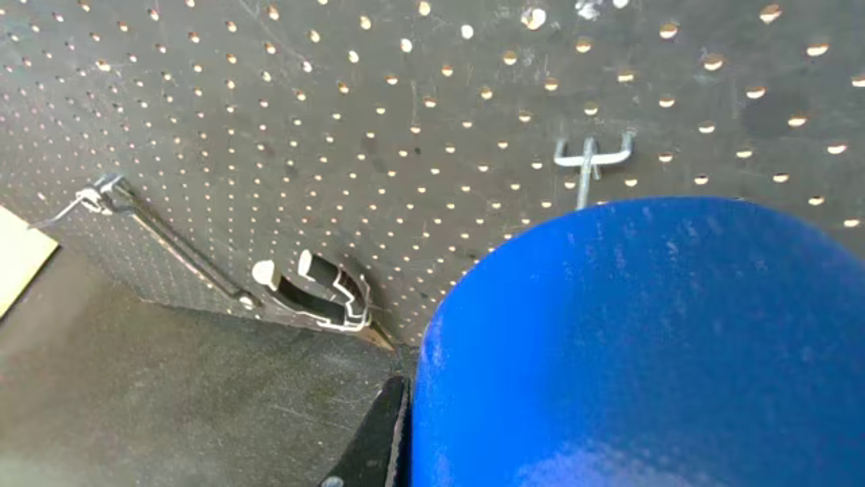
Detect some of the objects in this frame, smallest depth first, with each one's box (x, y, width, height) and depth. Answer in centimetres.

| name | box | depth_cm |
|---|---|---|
| metal pegboard hook | [554, 130, 81, 80] | 18.3 |
| metal tool holder clip | [251, 250, 121, 81] | 33.5 |

